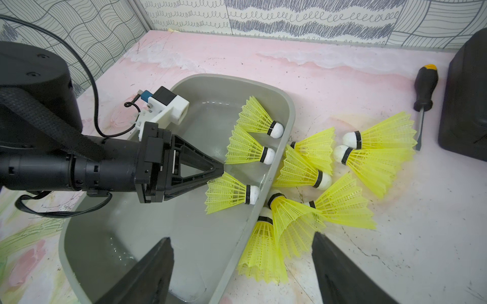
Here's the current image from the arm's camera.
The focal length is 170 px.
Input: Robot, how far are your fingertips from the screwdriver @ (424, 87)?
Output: Distance is 14.8 inches.
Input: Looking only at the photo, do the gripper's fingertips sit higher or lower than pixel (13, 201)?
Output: The gripper's fingertips are lower in the photo.
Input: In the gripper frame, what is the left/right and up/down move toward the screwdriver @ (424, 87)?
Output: Go 11.6 inches to the right and 1.9 inches up.
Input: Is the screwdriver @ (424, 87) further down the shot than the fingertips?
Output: No.
